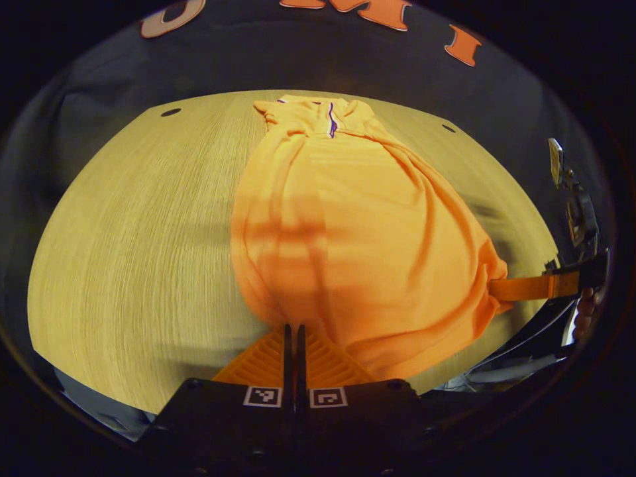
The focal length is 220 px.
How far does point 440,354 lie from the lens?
14.2cm

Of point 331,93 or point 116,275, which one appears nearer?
point 116,275

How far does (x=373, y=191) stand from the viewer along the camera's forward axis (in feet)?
0.77

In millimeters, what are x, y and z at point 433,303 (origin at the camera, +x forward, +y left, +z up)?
(167, -109, -66)

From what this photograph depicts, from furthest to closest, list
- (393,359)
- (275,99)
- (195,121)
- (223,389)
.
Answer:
1. (275,99)
2. (195,121)
3. (393,359)
4. (223,389)

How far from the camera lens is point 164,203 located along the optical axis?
19.5 cm

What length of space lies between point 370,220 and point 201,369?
0.21m

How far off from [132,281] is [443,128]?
2.652 feet

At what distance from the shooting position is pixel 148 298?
0.447ft

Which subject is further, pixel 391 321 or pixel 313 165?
pixel 313 165

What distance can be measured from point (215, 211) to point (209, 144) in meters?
0.17

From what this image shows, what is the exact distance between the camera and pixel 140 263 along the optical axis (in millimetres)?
152

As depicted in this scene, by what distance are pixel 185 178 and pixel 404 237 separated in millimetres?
268

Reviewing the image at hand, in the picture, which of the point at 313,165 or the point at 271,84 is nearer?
the point at 313,165

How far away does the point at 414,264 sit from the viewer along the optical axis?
186 mm

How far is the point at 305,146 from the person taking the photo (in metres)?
0.27

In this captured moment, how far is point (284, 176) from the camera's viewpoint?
229 mm

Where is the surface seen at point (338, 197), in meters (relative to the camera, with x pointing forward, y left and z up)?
(0.220, -0.023, 0.050)

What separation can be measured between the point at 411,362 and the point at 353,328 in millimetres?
66

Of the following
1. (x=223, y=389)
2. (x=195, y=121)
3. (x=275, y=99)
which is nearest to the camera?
(x=223, y=389)

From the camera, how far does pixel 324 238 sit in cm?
18.8

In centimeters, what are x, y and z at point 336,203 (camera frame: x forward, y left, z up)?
(21.4, -2.0, 4.0)

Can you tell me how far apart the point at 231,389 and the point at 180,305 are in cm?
11.5
